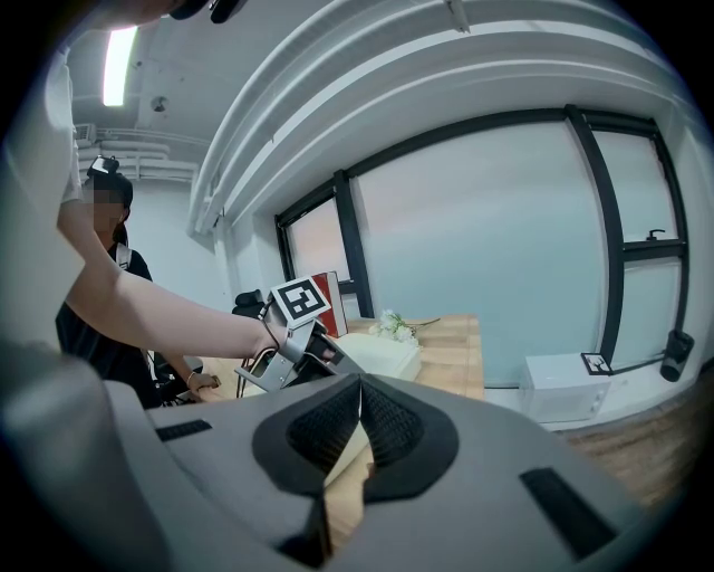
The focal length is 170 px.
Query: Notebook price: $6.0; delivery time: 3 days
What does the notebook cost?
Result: The notebook costs $6.0.
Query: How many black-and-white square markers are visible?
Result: There are two black-and-white square markers.
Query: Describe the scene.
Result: A wide fisheye view shows a bright room with white walls, ceiling pipes and large dark-framed windows. A wooden table holds books and white flowers, with a gripper in the foreground and an arm reaching in from the left. A person in dark clothing is in the background on the left.
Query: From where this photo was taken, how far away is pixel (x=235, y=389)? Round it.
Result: It's roughly 14 in from the lens.
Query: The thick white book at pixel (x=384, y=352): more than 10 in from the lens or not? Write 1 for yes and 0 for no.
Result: 1
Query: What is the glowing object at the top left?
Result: It is a long ceiling light.
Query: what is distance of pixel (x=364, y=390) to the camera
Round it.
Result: Approximately 4 in.
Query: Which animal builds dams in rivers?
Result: Beavers build dams in rivers.
